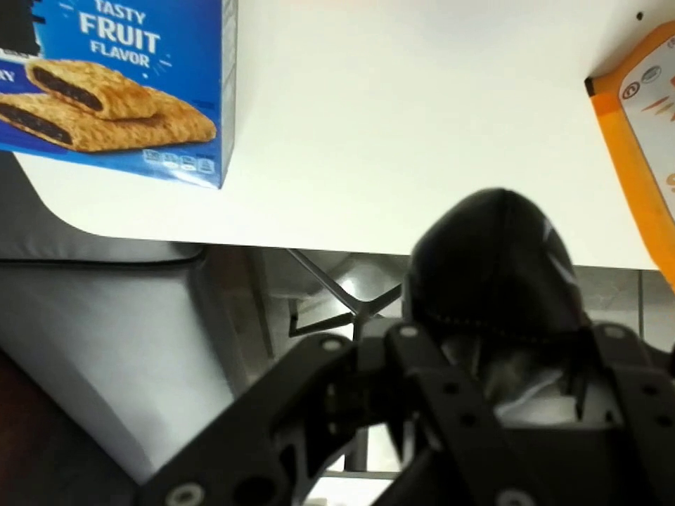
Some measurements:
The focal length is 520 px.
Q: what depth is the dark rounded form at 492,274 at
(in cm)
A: Somewhere near 13.8 cm.
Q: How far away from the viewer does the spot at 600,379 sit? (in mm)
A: 107 mm from the camera.
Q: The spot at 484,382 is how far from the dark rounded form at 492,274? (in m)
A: About 0.030 m apart.
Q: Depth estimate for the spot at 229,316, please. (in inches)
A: It's about 44.1 in away.
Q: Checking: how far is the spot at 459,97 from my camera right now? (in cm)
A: I'd say 34.1 cm.
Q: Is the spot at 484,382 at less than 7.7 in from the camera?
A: yes
